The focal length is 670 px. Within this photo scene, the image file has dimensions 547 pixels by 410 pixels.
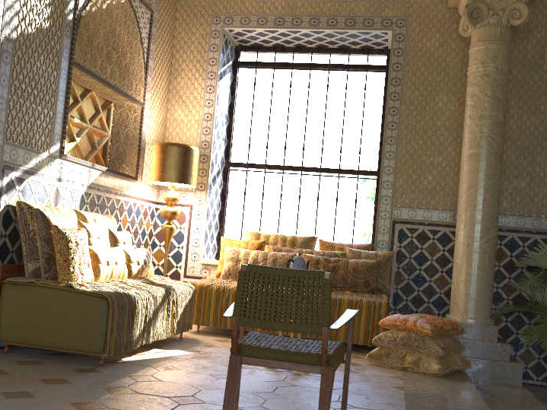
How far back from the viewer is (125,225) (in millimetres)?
10070

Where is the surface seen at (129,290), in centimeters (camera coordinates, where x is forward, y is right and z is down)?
(718, -155, 93)

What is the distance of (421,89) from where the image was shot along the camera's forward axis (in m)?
10.8

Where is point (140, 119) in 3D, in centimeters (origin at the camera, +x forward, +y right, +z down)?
(1038, -206, -132)

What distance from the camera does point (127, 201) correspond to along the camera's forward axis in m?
10.1

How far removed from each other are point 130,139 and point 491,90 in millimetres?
5328

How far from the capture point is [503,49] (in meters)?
9.75

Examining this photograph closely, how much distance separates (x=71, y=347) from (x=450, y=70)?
7.23m

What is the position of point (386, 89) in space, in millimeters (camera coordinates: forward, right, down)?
(11836, 1962, -2004)

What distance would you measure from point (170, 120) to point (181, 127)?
0.24 metres

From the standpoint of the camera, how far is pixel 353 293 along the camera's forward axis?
9810 mm

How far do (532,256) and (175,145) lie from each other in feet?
17.6

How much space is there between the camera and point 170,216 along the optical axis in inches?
409

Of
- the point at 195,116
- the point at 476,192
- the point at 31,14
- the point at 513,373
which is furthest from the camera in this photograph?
the point at 195,116

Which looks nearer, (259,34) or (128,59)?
(128,59)

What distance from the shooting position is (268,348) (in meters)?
4.61

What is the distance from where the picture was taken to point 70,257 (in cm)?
686

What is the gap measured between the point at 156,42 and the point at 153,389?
6572mm

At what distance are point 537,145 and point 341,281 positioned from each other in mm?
3645

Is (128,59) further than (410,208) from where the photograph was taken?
No

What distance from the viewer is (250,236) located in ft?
35.6

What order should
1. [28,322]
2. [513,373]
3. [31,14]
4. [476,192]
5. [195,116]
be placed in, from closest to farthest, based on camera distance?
[28,322]
[31,14]
[513,373]
[476,192]
[195,116]

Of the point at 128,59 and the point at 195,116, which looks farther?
the point at 195,116
